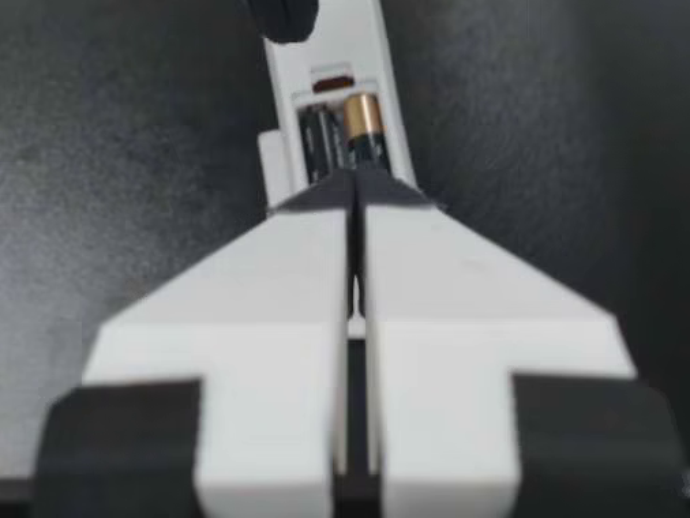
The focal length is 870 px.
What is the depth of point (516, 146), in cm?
33.5
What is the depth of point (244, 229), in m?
0.332
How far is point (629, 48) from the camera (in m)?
0.345
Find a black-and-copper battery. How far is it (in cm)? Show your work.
Location: (363, 122)
Opposite edges: (346, 136), (383, 130)
Span in the image = sqrt((383 - 346)^2 + (136 - 130)^2) = 37 px
Physical span ≈ 1.4 cm
Distance = focal length * physical span / span in the image = 870 * 1.4 / 37 = 32.9 cm
